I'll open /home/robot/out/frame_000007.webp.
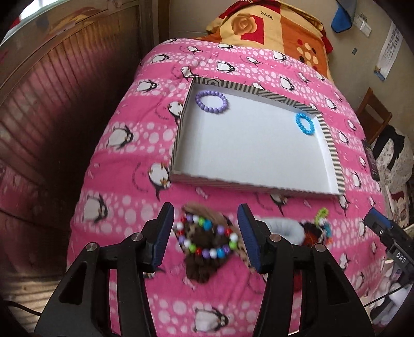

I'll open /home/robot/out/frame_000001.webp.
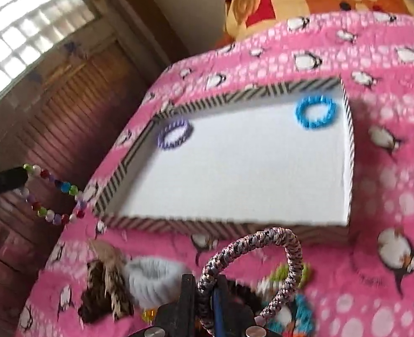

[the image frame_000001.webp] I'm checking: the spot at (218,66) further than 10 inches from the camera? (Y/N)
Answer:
Y
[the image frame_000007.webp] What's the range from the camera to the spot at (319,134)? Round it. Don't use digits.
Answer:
twelve inches
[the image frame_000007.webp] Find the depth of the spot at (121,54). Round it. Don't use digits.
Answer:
fifteen inches
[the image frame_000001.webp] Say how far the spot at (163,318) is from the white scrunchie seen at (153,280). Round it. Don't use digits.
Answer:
five inches
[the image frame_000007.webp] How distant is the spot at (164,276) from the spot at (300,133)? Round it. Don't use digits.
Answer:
fifteen inches
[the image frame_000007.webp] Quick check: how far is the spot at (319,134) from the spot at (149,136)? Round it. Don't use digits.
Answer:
fifteen inches
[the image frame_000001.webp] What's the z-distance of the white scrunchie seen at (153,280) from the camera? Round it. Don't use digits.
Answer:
eight inches
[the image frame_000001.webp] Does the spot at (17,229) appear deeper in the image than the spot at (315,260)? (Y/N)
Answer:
Y
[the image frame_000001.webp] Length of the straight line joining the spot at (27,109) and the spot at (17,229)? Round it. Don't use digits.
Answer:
eleven inches
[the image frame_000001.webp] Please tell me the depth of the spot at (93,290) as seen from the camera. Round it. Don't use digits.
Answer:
ten inches
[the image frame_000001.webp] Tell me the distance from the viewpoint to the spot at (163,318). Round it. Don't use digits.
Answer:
three inches
